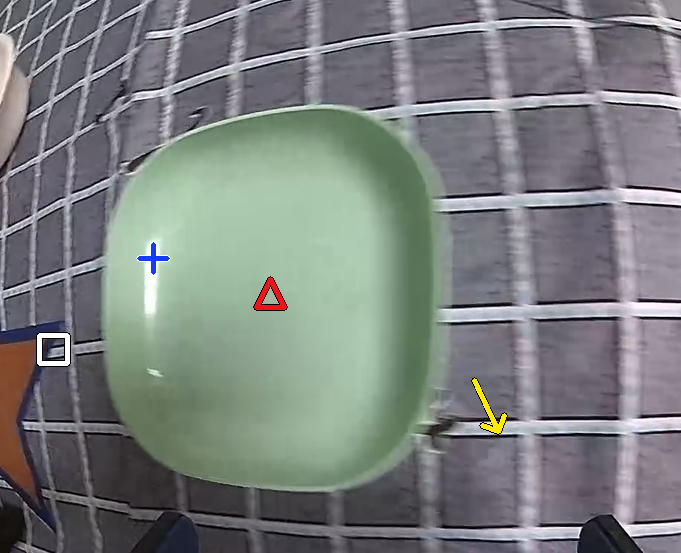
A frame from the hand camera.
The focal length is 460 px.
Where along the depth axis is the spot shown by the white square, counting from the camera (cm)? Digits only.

22.8

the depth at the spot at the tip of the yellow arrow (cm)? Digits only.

17.2

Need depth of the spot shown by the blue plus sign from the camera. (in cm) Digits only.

21.2

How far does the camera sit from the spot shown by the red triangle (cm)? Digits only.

20.0

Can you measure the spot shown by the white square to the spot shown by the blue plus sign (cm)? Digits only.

9.2

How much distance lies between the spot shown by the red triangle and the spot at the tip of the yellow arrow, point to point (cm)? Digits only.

11.4

